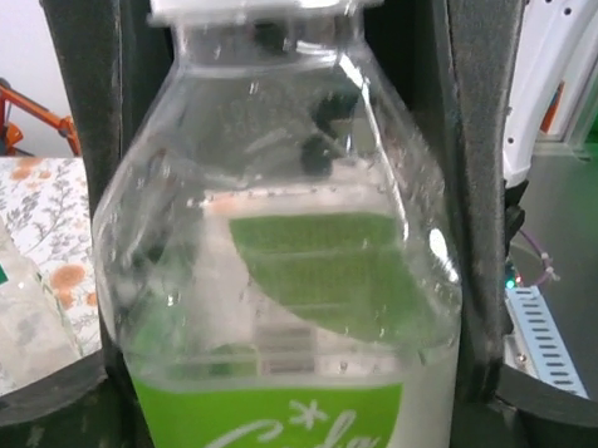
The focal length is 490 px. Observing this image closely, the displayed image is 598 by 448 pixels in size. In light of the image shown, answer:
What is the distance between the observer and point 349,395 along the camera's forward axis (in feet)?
0.231

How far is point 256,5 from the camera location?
6.8 centimetres

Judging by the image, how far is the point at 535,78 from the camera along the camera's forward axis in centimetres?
42.6

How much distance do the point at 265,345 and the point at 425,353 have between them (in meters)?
0.024

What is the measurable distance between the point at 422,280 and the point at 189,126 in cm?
4.1

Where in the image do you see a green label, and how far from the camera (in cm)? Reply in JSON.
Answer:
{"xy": [269, 423], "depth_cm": 7.1}

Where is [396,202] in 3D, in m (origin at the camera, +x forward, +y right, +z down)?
(0.071, 0.014, -0.003)

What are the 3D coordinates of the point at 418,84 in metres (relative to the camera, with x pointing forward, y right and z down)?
(0.094, 0.022, -0.026)

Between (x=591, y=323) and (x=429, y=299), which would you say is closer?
(x=429, y=299)

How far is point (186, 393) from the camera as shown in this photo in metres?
0.071

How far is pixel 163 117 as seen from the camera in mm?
74

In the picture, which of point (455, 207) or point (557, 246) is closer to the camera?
point (455, 207)

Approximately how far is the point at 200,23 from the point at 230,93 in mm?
10

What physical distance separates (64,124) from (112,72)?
2.724 ft

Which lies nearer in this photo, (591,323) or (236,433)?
(236,433)

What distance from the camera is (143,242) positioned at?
0.073m

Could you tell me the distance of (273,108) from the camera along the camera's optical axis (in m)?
0.070

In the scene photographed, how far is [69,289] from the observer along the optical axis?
565 millimetres
